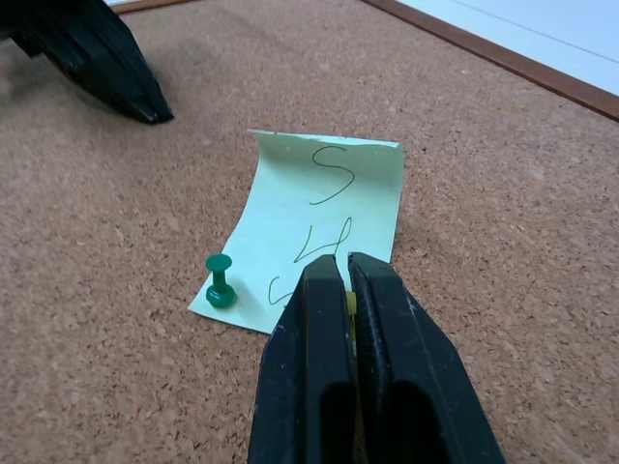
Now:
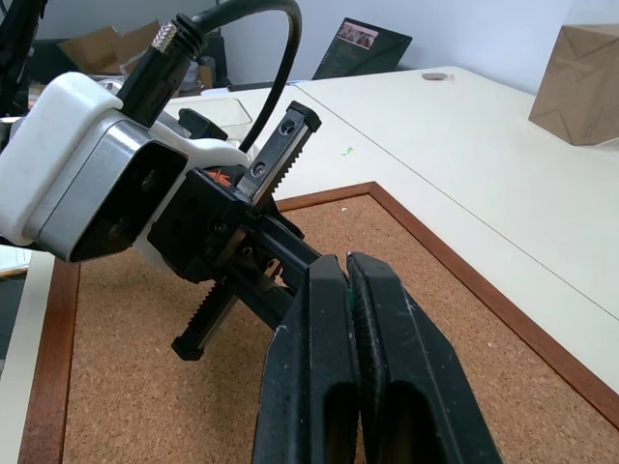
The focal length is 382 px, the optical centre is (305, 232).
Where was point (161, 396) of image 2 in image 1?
[69, 143]
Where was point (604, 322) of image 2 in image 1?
[584, 57]
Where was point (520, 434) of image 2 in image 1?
[502, 129]
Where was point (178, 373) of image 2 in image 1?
[91, 124]
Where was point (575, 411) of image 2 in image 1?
[559, 108]
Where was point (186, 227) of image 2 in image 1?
out of view
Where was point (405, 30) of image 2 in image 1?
out of view
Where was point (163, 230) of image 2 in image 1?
out of view
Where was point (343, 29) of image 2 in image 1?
out of view
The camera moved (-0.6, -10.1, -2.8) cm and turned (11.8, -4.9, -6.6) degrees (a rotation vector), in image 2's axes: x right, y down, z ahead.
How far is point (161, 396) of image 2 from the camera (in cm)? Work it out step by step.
Same point in image 1: (69, 143)
Lens distortion: small
Corrected for the turn = (69, 143) rotated by (-11.8, 4.9, 6.6) degrees = (125, 203)
Parallax in y = 203 - 396 = -193 px
Pixels from centre = 203 - 232 = -29 px
Depth = (focal length × move down - pixels from centre × move ahead) / parallax = (382 × (-10.1) - (-29) × (-2.8)) / (-193) = (-3858.2 - 81.2) / (-193) = -3939.4 / (-193) = 20.4 cm
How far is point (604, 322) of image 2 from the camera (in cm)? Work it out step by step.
Same point in image 1: (584, 57)
Lens distortion: small
Corrected for the turn = (584, 57) rotated by (-11.8, 4.9, 6.6) degrees = (632, 171)
Parallax in y = 171 - 322 = -151 px
Pixels from centre = 171 - 232 = -61 px
Depth = (focal length × move down - pixels from centre × move ahead) / parallax = (382 × (-10.1) - (-61) × (-2.8)) / (-151) = (-3858.2 - 170.8) / (-151) = -4029 / (-151) = 26.7 cm
